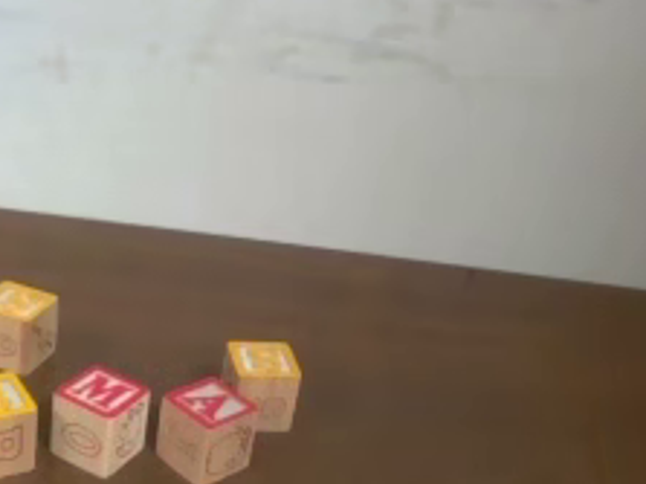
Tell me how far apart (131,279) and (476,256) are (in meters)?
0.243

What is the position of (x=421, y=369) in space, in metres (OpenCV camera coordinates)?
(0.053, 0.070, 0.521)

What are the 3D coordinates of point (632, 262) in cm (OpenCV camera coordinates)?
(21.1, 1.6, 67.6)

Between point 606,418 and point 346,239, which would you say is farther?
point 346,239

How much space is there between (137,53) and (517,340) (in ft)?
0.945

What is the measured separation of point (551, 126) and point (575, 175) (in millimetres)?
39

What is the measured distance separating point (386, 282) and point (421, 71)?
13.4 centimetres

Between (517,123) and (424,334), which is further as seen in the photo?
(517,123)

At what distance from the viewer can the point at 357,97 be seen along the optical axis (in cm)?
60.5

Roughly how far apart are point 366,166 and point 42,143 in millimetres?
210

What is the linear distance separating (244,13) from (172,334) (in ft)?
0.668

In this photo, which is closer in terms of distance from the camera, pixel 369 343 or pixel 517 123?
pixel 369 343

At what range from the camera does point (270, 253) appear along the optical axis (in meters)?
0.628

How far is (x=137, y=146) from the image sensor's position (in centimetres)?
60.3

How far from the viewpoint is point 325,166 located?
622 mm

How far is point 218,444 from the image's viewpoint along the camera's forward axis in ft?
1.268

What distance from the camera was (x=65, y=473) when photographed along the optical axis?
1.237 feet

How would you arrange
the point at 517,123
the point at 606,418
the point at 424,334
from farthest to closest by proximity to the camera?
the point at 517,123, the point at 424,334, the point at 606,418

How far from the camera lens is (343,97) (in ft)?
1.981

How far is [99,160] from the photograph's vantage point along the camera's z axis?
0.603 m

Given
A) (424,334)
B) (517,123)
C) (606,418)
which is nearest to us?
(606,418)

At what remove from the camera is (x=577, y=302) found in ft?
2.124

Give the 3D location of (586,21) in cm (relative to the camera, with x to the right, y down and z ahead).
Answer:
(15.6, -13.1, 60.1)
